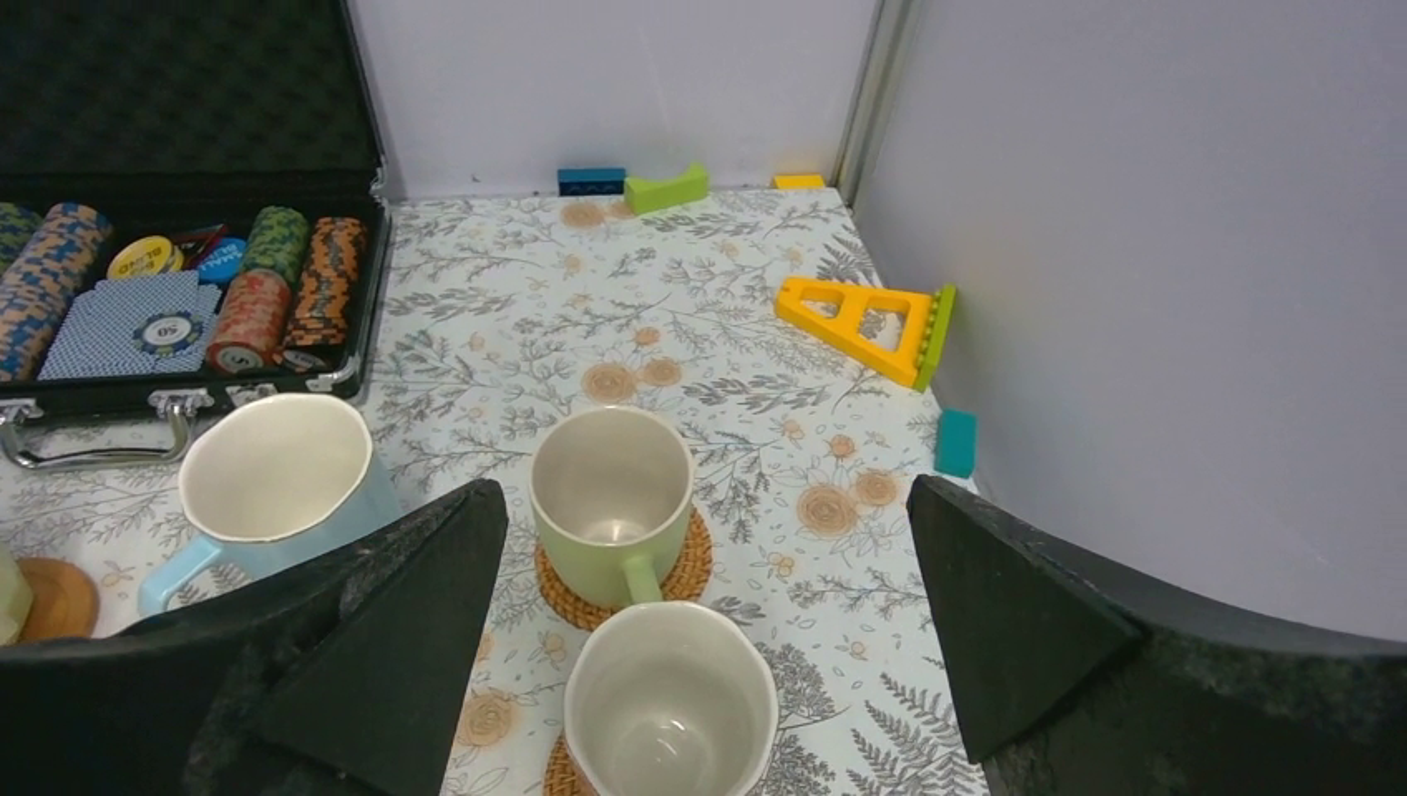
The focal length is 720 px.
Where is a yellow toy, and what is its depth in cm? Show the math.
Position in the image: (906, 364)
Endpoints: (777, 296), (942, 339)
Apparent size = √((942 − 777)² + (339 − 296)²) = 171 px
Physical size ≈ 13.4 cm
Distance = focal length × physical size ÷ apparent size = 720 × 13.4 ÷ 171 = 56.4 cm
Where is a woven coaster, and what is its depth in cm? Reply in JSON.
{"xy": [691, 579], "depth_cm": 43.0}
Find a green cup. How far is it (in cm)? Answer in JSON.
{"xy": [613, 463], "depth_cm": 39.6}
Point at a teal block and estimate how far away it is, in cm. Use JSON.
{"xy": [954, 460], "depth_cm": 50.0}
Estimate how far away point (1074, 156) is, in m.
0.436
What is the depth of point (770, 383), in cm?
54.3
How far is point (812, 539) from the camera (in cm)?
46.1
